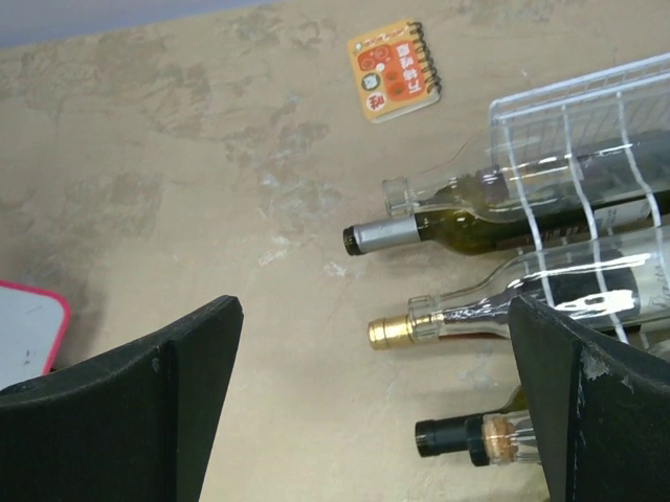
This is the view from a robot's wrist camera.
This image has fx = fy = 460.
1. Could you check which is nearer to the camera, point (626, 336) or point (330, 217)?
point (626, 336)
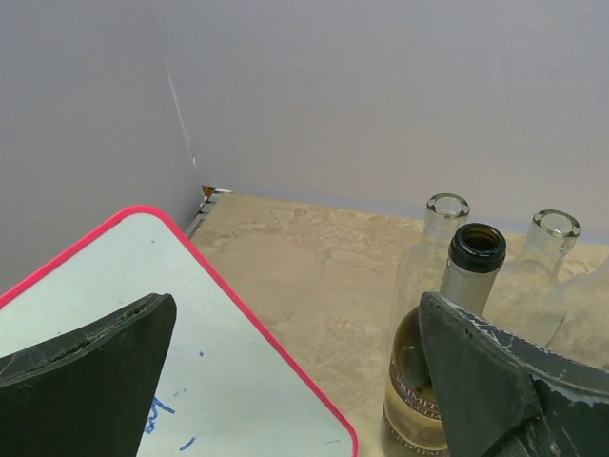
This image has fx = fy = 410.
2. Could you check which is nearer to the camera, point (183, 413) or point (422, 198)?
point (183, 413)
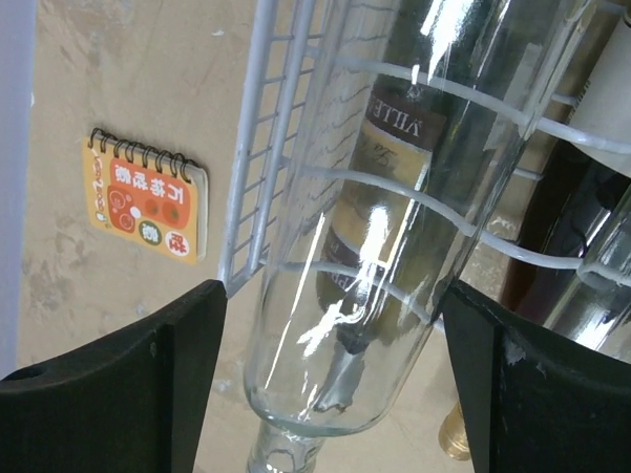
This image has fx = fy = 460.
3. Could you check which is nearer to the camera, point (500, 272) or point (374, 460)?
point (500, 272)
